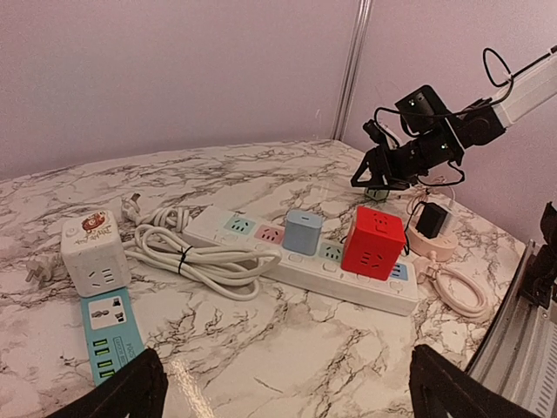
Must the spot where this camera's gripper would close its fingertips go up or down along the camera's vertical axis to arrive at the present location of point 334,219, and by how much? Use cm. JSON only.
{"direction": "up", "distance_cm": 4.5}

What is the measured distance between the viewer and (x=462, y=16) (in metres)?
0.579

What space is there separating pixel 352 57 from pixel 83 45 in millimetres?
809

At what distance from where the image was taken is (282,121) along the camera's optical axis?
862 mm

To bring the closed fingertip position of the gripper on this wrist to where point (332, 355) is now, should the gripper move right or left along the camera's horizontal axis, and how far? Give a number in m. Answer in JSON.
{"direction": "right", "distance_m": 0.046}

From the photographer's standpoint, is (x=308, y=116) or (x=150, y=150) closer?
(x=150, y=150)

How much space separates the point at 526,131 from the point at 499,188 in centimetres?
17.0

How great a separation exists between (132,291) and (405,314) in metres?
0.315

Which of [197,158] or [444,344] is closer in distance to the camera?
[444,344]

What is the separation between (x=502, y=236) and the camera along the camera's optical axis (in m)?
0.565

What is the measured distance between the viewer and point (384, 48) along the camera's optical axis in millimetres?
808

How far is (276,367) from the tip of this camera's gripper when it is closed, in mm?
174

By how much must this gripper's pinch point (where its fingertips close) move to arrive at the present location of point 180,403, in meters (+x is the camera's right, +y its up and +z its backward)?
(-0.085, -0.100, -0.102)

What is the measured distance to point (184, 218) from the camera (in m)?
0.381

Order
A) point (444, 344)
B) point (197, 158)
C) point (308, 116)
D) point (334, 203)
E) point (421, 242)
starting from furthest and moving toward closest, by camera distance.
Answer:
point (308, 116) → point (197, 158) → point (334, 203) → point (421, 242) → point (444, 344)

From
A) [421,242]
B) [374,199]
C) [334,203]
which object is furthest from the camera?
[374,199]

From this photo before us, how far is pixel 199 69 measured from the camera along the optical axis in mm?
632

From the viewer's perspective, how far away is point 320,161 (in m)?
0.760

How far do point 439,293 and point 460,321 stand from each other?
0.169 feet

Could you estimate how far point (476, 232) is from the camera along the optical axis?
558 mm

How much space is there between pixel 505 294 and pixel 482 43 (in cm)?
63.3

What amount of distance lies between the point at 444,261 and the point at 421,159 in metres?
0.172

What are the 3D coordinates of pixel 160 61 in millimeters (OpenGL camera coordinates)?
(-279, 347, -564)

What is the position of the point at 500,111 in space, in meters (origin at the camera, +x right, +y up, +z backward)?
(0.328, 0.157, -0.343)

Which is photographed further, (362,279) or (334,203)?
(334,203)

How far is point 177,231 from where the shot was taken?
1.253ft

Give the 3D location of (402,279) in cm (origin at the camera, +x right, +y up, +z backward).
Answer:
(14.5, -7.9, -33.5)
